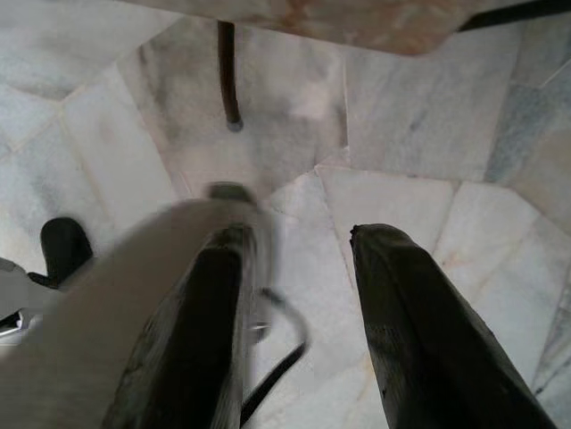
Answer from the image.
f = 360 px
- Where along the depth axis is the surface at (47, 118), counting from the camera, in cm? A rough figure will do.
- 60 cm
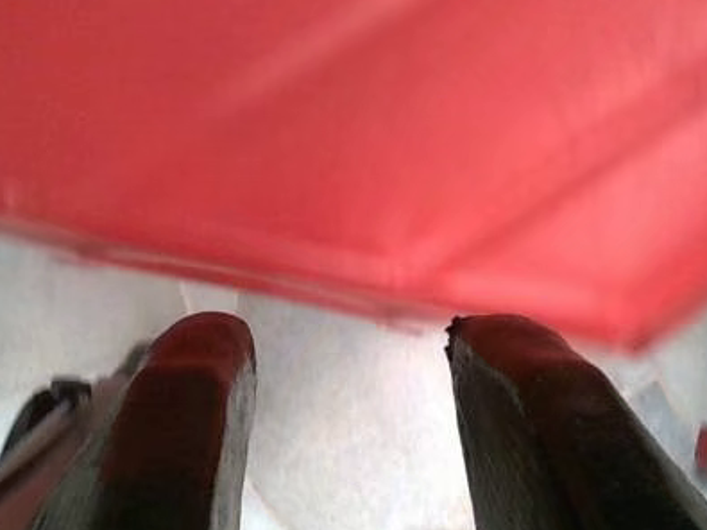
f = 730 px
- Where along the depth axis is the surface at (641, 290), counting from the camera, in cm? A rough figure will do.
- 17 cm
